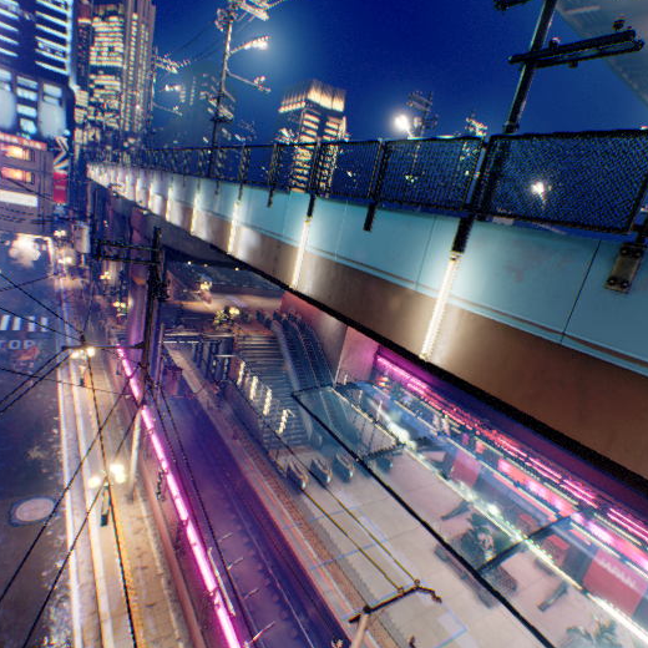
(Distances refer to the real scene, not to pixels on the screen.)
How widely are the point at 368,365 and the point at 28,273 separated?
35.2 meters

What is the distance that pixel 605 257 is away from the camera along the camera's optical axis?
4979 millimetres

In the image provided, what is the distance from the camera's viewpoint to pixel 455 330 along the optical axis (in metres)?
6.81

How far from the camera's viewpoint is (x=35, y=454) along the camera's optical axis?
16.3 meters

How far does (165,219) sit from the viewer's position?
2550 centimetres

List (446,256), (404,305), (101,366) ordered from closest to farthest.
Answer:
(446,256), (404,305), (101,366)

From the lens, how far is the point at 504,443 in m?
26.5

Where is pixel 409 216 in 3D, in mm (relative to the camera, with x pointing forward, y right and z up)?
(7777, 1663, 2071)

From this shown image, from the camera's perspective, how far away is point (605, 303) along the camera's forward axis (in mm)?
4943

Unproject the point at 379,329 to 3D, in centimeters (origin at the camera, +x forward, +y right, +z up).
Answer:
(838, 118, -13)

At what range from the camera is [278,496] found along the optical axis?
25.4 meters

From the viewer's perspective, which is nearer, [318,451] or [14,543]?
[14,543]

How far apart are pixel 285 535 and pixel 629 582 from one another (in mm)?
19188

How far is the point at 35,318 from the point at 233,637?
2864 centimetres

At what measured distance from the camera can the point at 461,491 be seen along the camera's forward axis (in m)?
18.3

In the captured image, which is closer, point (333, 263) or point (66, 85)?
point (333, 263)

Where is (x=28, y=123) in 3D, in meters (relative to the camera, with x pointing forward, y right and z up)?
(78.61, -56.00, 37.72)

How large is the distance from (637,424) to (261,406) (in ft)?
96.7

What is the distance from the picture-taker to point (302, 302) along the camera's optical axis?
4254 centimetres

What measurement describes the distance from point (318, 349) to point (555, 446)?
2137cm

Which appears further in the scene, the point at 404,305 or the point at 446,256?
the point at 404,305

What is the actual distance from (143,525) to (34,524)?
3397 mm

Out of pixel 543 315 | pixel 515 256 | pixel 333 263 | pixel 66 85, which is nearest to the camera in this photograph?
pixel 543 315
